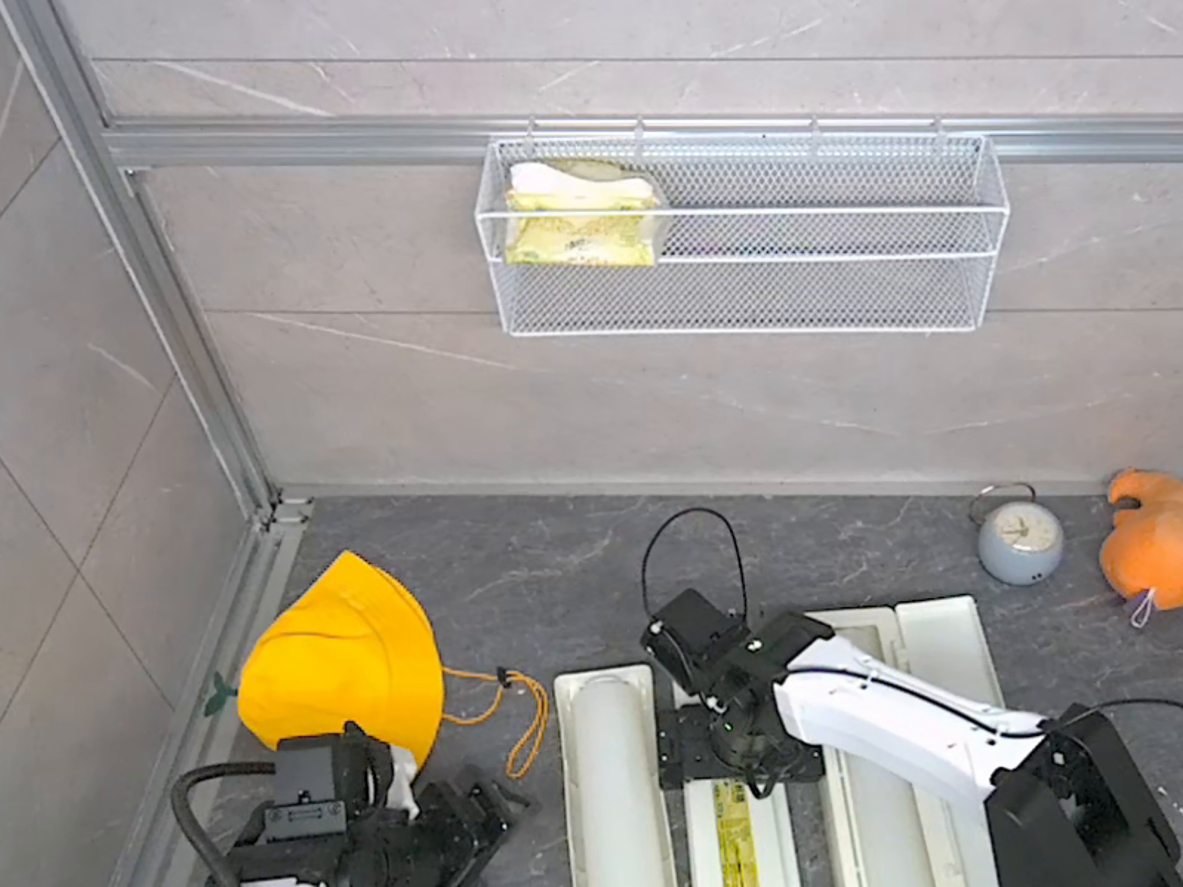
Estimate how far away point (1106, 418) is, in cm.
119.5
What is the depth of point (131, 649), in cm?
102.2
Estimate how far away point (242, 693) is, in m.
1.029
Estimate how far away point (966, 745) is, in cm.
62.0
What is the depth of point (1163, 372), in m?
1.157
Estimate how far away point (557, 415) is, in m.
1.185
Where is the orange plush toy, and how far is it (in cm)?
(1168, 547), 107.7 cm
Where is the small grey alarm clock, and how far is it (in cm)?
(1019, 539), 113.2 cm
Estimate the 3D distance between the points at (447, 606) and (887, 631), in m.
0.457
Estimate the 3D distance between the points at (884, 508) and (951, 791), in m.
0.625
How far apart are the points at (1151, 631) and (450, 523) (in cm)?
75.8
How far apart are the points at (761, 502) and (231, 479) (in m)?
0.600
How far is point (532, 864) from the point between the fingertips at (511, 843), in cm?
7.9
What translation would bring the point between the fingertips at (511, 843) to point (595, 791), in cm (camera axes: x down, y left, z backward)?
-3.2, -6.3, -5.2
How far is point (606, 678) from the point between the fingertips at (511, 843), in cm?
18.7
